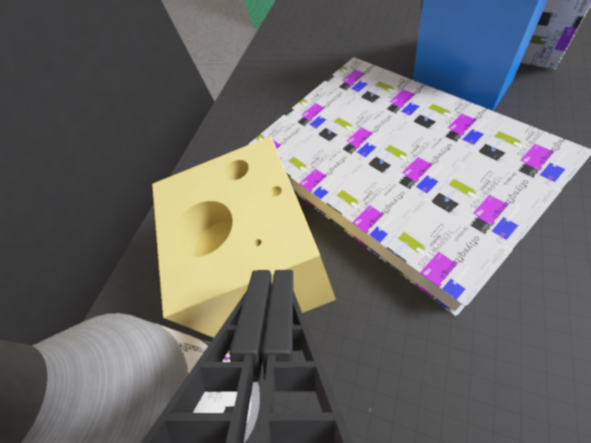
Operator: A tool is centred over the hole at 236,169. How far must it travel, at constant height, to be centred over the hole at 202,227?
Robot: 40 mm
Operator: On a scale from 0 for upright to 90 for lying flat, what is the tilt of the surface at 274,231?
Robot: 90°
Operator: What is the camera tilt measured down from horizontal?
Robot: 58°
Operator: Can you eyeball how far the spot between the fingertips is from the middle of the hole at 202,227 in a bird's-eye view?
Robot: 63 mm
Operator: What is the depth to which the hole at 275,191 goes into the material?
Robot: 4 mm
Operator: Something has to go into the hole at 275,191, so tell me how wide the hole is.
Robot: 7 mm
